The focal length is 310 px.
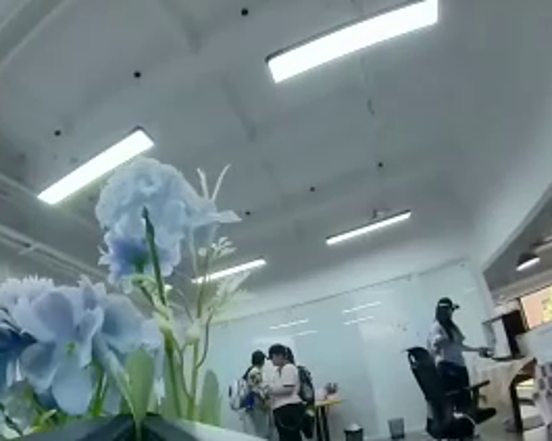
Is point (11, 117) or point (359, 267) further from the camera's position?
point (359, 267)

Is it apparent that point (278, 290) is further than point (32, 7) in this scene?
Yes

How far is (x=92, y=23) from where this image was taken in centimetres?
203.5

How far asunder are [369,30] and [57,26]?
2.256 metres

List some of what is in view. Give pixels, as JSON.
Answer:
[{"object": "flowers", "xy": [103, 313]}]

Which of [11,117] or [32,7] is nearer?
[32,7]

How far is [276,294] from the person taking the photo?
19.258ft

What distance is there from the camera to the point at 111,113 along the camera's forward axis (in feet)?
9.264

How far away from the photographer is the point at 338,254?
19.370ft

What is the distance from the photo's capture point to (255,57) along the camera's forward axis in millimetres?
2933

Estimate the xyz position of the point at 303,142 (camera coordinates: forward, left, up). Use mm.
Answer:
(4219, -366, 987)

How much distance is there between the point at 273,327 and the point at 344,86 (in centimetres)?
397.5

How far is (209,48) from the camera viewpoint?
8.798ft

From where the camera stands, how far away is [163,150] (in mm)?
3545

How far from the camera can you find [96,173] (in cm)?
230.3

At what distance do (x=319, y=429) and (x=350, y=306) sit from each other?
2.028 m

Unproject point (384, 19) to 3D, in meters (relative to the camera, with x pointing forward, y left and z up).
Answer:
(1.985, -0.761, 1.248)

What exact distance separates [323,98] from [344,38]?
1654 millimetres
